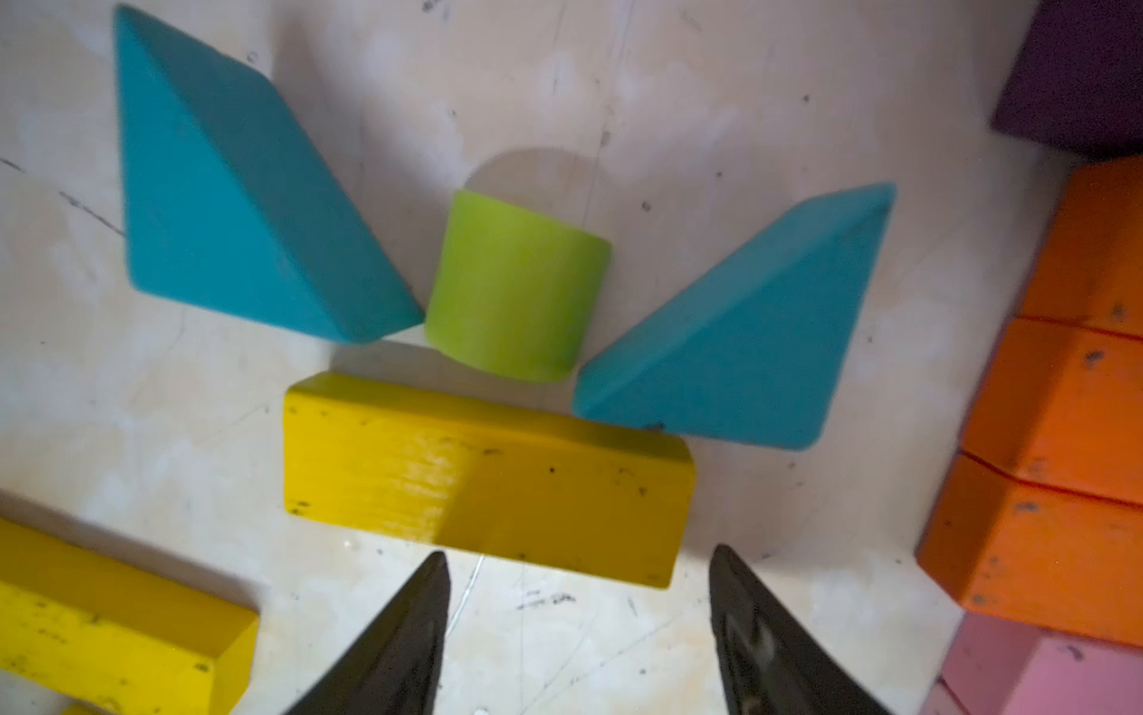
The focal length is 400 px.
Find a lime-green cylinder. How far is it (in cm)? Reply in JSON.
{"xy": [521, 269], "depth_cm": 7.7}
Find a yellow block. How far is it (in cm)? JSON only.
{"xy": [537, 487], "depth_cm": 8.7}
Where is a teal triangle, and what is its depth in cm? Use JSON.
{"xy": [252, 242], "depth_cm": 6.5}
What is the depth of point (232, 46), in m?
0.09
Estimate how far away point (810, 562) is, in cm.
10.3
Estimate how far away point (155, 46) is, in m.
0.06
